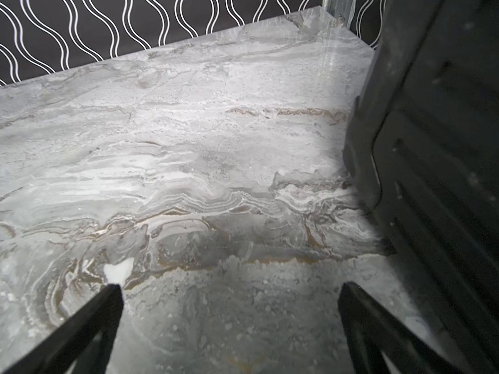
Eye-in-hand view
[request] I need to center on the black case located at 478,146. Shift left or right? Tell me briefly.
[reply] From the hand's current position, the black case located at 478,146 is to the right.
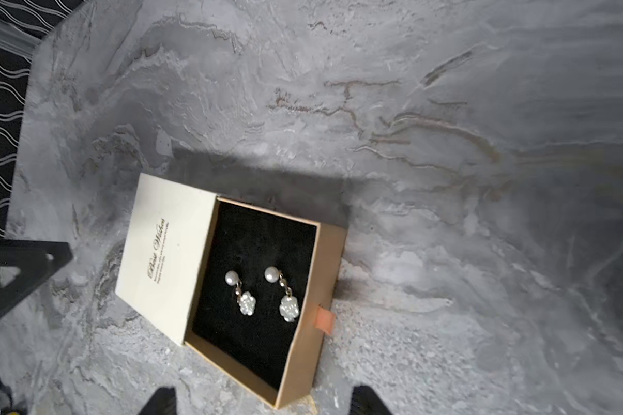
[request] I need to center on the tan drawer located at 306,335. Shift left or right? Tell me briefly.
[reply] From the hand's current position, the tan drawer located at 306,335 is to the right.
